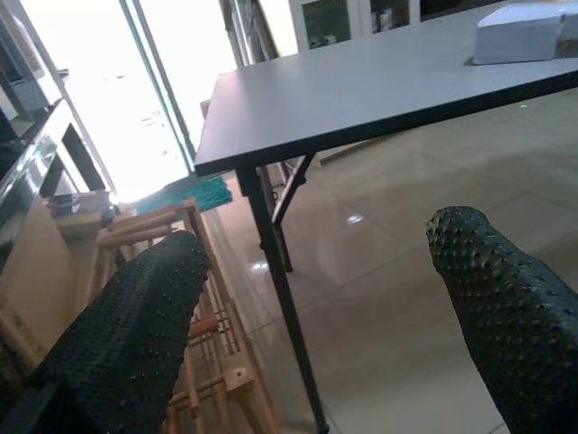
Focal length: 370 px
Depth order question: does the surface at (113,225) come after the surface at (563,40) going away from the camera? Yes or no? yes
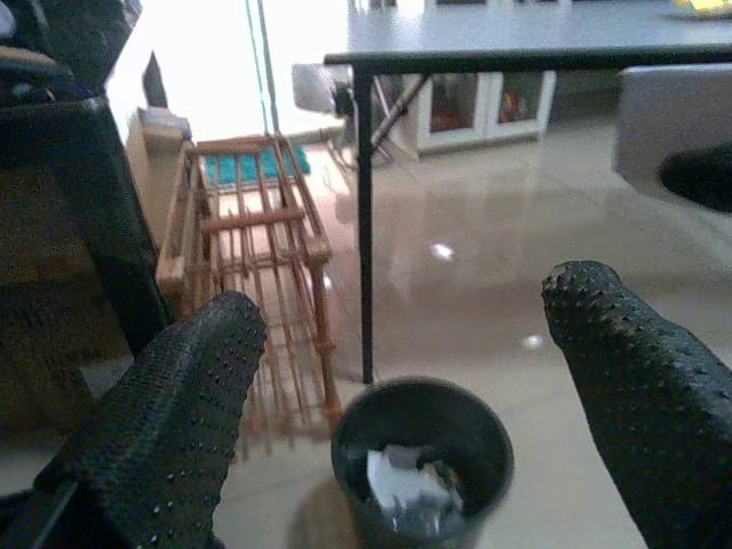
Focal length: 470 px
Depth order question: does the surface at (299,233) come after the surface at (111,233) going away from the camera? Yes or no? yes
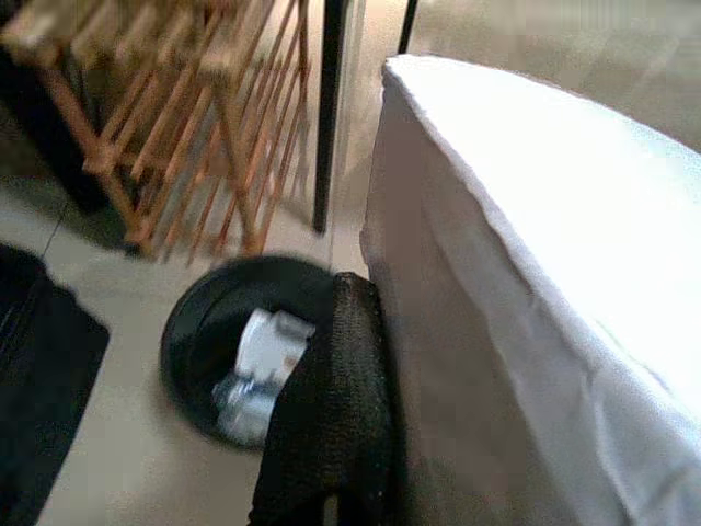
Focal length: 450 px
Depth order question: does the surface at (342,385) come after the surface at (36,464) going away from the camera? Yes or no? no
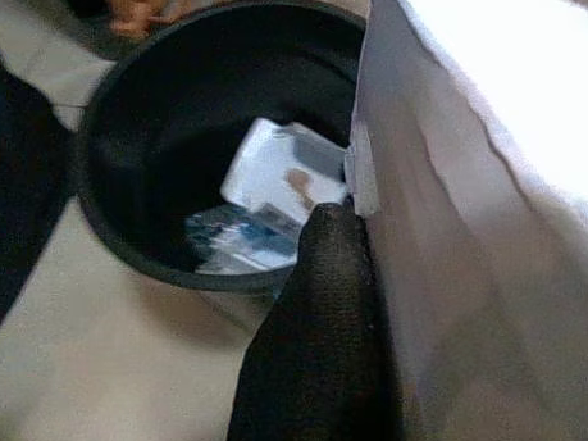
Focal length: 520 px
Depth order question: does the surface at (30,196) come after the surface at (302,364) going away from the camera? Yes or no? yes
